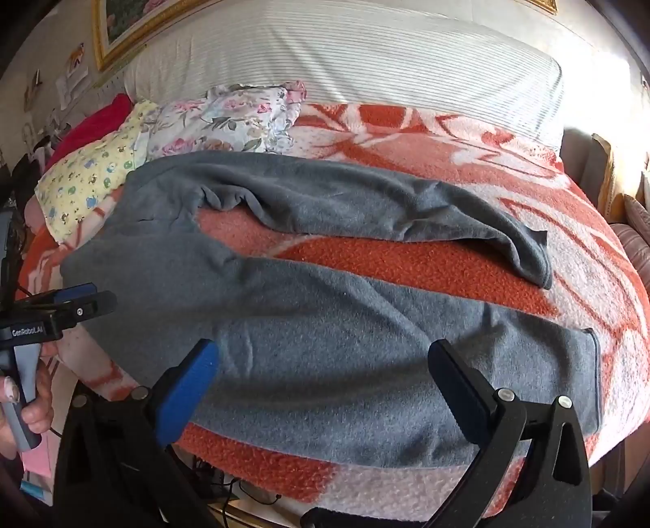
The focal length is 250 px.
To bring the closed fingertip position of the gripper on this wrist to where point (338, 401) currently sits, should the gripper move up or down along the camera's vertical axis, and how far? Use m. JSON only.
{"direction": "down", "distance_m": 0.055}

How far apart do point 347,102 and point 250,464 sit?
709 millimetres

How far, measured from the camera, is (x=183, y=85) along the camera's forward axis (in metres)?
0.510

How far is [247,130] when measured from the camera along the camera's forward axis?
1.539 ft

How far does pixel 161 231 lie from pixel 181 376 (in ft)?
1.184

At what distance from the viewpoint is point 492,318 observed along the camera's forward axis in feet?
0.582

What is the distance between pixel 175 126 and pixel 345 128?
1.452 feet

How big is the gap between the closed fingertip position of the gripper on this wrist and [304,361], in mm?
70

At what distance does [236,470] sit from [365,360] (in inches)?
5.93

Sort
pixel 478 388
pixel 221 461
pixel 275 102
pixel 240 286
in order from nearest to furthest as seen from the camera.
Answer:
pixel 478 388 < pixel 221 461 < pixel 240 286 < pixel 275 102

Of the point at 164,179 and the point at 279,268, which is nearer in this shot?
the point at 279,268

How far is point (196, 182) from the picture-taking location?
41.5cm

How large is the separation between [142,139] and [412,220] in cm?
70.2

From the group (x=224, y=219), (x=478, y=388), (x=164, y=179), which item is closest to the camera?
(x=478, y=388)

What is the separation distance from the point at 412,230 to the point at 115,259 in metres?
0.456

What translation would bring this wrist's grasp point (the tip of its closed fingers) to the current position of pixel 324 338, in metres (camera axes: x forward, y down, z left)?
(0.061, 0.019, 0.000)

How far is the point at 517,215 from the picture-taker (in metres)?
0.285

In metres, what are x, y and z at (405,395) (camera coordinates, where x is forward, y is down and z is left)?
(0.146, 0.086, -0.056)

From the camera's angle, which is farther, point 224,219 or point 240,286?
point 224,219

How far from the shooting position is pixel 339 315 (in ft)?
0.669

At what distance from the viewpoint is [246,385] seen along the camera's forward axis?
18.4 cm

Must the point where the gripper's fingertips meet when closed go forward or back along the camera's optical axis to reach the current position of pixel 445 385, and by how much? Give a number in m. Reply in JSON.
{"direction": "back", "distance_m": 0.045}

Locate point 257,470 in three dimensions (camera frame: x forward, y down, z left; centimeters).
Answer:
(14.8, 16.3, 5.3)

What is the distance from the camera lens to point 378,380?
0.556 feet

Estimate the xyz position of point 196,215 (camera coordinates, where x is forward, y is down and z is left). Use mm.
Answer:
(359, -84, 201)

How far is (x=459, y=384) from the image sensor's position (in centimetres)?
7.4

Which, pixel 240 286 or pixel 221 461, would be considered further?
pixel 240 286
